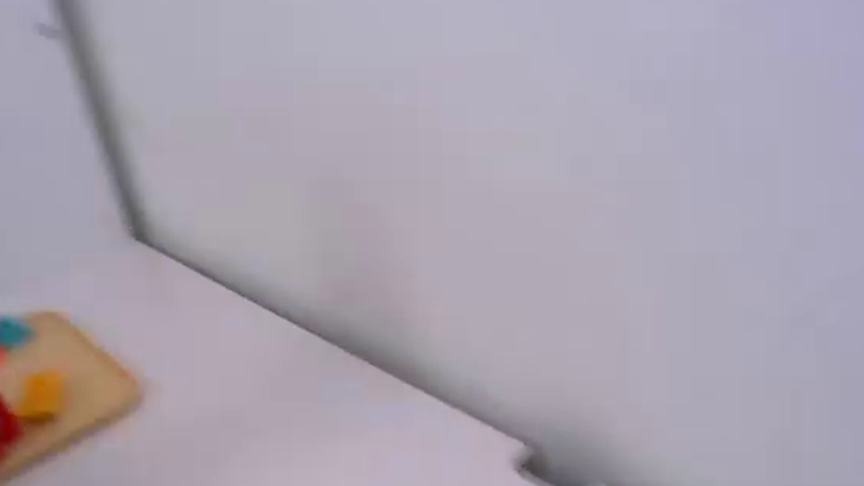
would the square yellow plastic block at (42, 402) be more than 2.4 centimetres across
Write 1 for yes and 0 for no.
1
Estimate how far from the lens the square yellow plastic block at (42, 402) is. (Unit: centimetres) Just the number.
56.5
